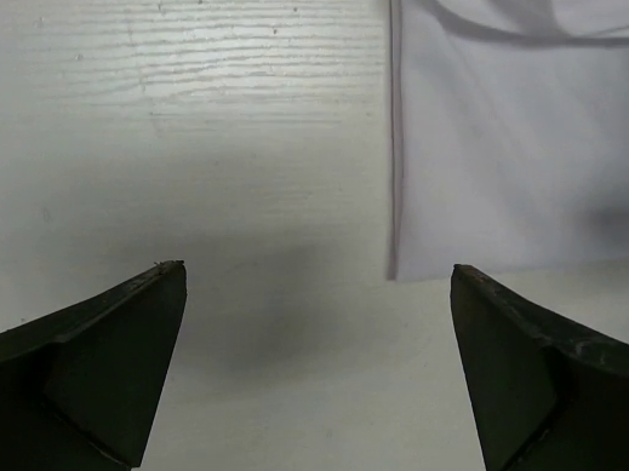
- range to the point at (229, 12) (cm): 21
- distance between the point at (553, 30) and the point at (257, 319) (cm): 22
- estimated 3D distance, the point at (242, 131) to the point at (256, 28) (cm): 5
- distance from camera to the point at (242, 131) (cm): 23
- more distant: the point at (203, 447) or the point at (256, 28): point at (203, 447)
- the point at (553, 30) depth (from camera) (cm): 25
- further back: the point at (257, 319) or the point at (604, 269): point at (604, 269)
